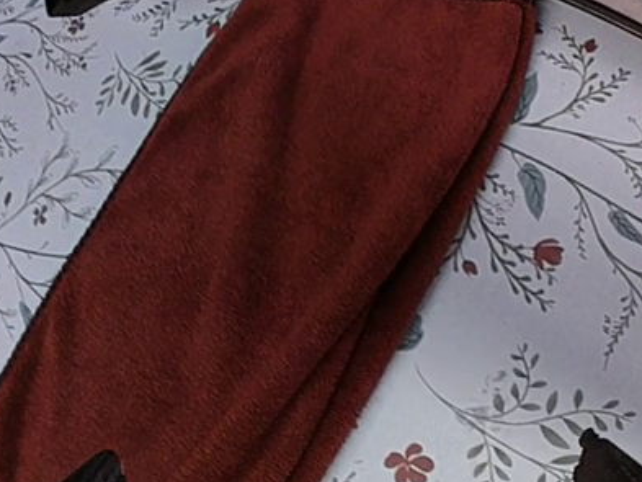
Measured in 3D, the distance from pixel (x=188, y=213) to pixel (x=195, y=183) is 13 mm.
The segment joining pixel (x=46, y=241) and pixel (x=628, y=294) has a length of 270 mm.
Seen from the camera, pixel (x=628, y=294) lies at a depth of 184 mm.
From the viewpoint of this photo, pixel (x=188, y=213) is 232 mm away.
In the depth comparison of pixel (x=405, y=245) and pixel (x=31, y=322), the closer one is pixel (x=405, y=245).
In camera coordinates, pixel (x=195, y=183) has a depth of 234 mm.
